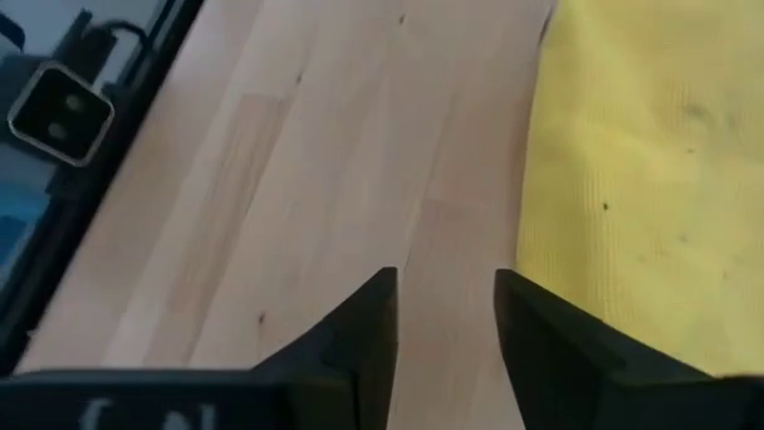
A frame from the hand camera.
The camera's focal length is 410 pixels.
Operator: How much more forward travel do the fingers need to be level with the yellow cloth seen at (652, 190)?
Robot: roughly 0.071 m
